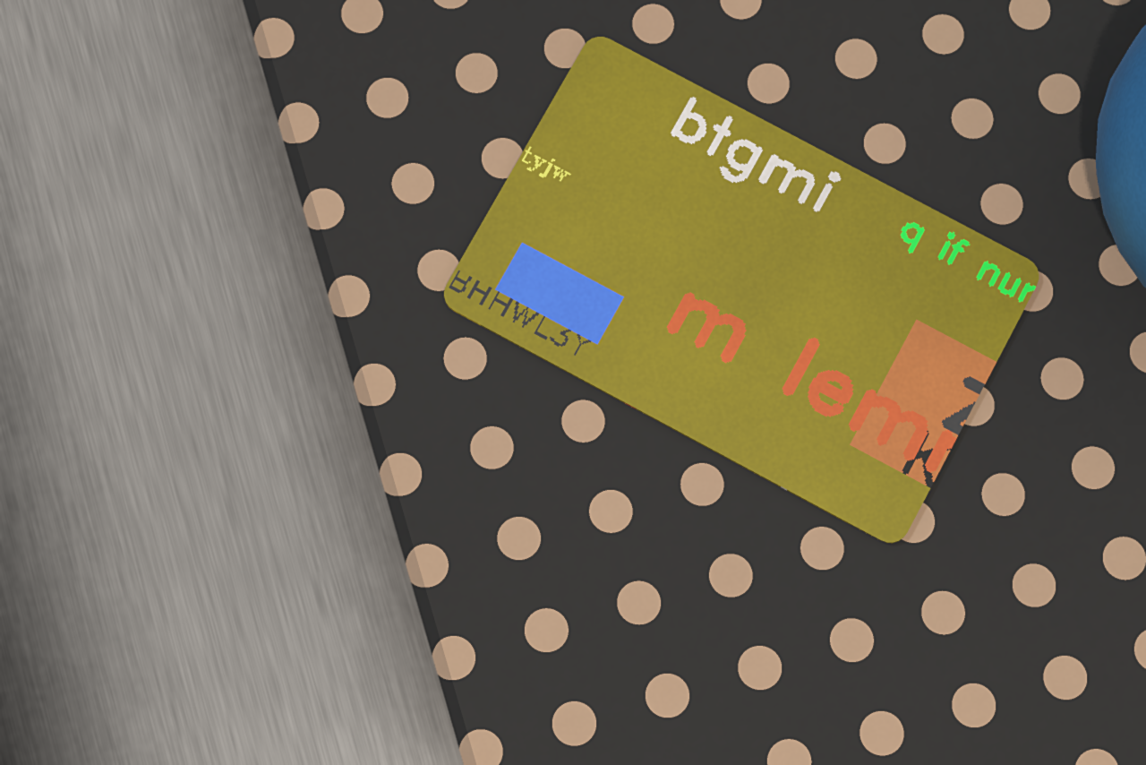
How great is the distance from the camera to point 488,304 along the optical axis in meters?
0.431

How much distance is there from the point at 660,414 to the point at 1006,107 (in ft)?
0.262

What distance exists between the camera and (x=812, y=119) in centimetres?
43.9

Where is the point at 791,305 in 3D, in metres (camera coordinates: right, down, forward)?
(0.036, -0.013, 0.432)

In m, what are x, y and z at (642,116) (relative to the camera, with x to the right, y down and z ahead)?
(0.012, -0.045, 0.438)

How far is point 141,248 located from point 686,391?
2.743 feet

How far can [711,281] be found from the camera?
432 millimetres

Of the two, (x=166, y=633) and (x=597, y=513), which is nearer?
(x=597, y=513)

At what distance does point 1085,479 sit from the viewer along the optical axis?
427 mm

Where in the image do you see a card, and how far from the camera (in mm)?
[743, 288], 432 mm

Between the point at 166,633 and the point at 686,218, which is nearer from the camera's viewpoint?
the point at 686,218

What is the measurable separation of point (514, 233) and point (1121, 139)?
10.1 centimetres

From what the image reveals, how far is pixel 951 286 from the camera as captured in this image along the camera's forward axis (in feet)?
1.420

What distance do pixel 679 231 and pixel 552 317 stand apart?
2.6 centimetres

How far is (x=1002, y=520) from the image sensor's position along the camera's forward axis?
0.426m

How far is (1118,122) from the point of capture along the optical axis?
15.73 inches

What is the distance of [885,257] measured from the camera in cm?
43.4
